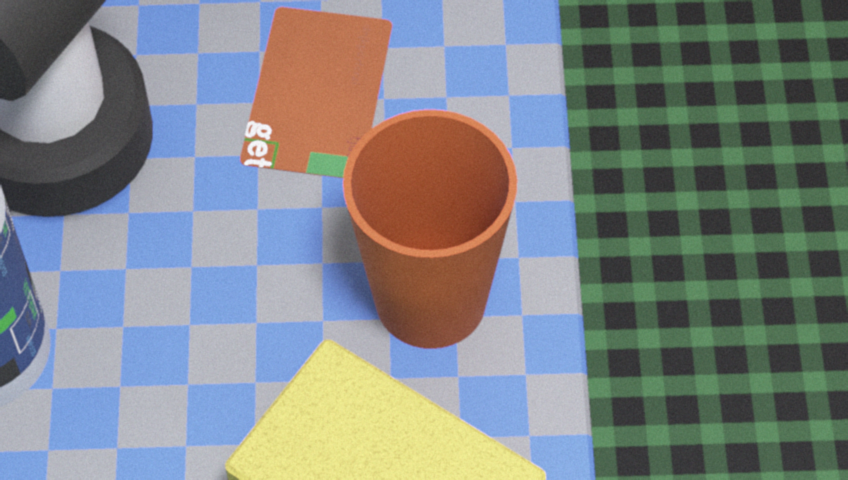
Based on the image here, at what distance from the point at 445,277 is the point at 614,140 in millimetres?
900

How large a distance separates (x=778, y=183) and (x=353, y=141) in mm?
807

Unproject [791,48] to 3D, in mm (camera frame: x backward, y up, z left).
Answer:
(-1725, 157, -302)

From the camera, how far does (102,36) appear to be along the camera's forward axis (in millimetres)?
902

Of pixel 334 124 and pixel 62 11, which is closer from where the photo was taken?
pixel 62 11

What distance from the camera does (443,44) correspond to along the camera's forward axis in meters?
0.942

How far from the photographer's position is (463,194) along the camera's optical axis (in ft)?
2.769

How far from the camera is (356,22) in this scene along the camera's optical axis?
0.947 m

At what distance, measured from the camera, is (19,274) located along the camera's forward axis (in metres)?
0.803

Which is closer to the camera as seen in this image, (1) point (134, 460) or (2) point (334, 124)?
(1) point (134, 460)

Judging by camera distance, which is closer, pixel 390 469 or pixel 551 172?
pixel 390 469

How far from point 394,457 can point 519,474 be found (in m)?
0.048

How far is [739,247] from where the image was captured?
163.0 cm

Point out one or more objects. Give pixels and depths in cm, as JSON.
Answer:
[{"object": "card", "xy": [315, 91], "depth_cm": 92.8}]

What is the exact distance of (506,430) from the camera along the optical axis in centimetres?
84.5

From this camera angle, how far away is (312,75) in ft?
3.060

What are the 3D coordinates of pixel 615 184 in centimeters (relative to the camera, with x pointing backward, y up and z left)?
(-166.0, 4.4, -15.1)

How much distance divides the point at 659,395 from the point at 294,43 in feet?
2.286
